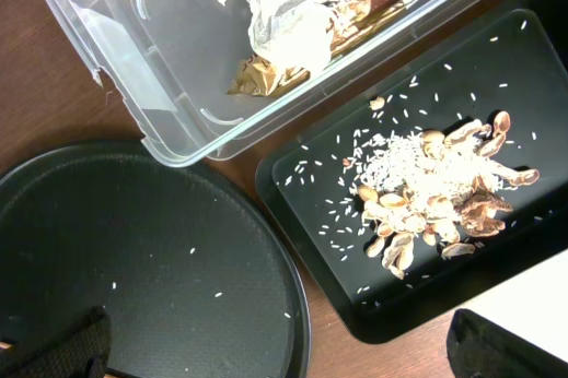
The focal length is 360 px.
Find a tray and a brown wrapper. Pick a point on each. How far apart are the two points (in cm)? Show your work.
Tray: pixel (532, 82), depth ~ 28.8 cm
Brown wrapper: pixel (262, 80), depth ~ 28.2 cm
Offset in the image plane ~ 22.1 cm
Depth offset = 28.8 - 28.2 = 0.6 cm
Total distance = sqrt(offset in the image plane**2 + depth offset**2) = sqrt(22.1**2 + 0.6**2) = 22.1 cm
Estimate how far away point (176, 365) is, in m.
0.358
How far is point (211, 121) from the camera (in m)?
0.314
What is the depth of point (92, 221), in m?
0.342
